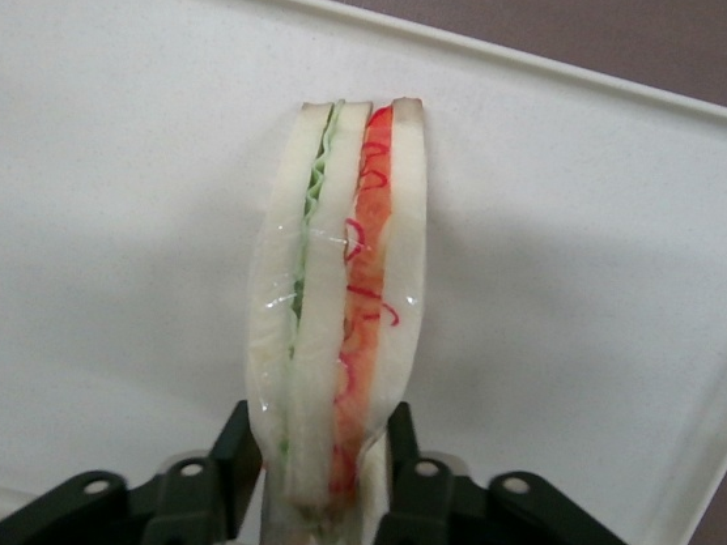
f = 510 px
Input: Would you say the sandwich at x=334, y=320 or the point at x=229, y=208 is farther from the camera? Answer in JSON.
Output: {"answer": "point at x=229, y=208"}
Input: Depth of the point at x=96, y=63 minus depth of the point at x=285, y=524 (inches)? No need to be exact. Answer in JSON.
Output: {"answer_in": 2}
Input: How far back from the lens is the point at x=429, y=495 (inches)? No need to be exact. Answer in JSON.
Output: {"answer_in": 4}
Input: distance camera the point at x=290, y=414
I need it in inches. No need to be exact. Answer in JSON.
Output: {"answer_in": 5}
Input: what is distance of the point at x=672, y=18 to the camera
I need it in inches. No need to be exact. Answer in JSON.
Output: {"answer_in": 7}
